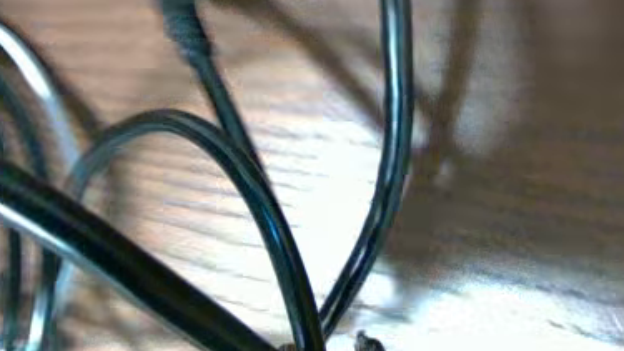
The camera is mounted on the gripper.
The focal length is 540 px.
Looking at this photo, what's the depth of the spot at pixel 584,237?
~9.5 cm
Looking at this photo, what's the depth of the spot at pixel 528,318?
~10.3 cm
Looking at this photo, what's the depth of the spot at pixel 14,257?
~15.9 cm
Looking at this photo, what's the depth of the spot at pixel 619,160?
~9.0 cm
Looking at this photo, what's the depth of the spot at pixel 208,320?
~6.8 cm
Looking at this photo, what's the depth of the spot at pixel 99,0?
~12.8 cm
